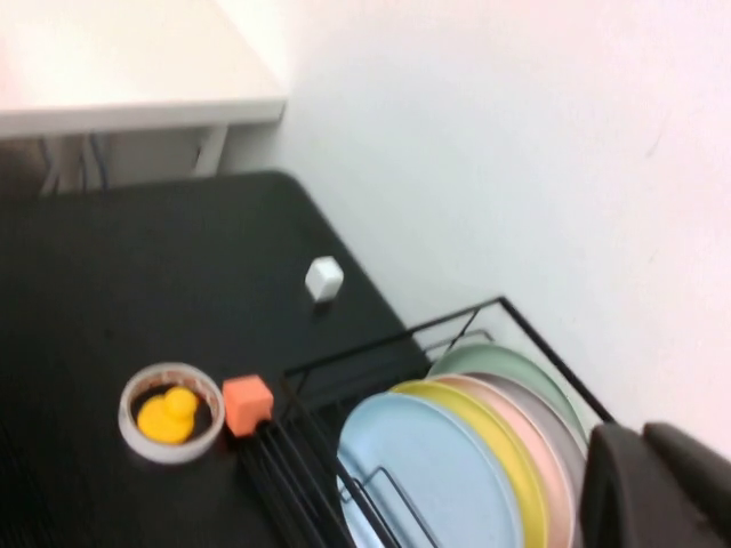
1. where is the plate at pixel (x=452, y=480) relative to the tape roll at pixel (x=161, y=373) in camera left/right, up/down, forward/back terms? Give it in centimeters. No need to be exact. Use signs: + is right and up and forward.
26, -7, -12
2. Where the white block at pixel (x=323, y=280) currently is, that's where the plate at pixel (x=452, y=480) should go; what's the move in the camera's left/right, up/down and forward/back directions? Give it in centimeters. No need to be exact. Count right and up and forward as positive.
-12, 16, 26
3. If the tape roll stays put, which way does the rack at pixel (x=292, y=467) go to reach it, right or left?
left
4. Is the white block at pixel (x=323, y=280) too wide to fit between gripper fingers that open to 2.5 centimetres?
yes
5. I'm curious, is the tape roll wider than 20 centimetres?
no
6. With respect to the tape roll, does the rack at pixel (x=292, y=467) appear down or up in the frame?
down
